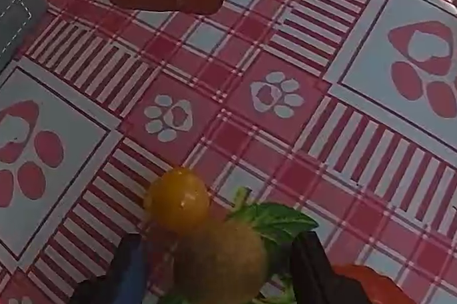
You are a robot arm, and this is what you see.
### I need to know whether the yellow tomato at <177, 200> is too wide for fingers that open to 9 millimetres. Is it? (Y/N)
Y

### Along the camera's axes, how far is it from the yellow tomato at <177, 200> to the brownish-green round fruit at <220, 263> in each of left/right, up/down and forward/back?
13 millimetres to the right, 18 millimetres down and 6 millimetres back

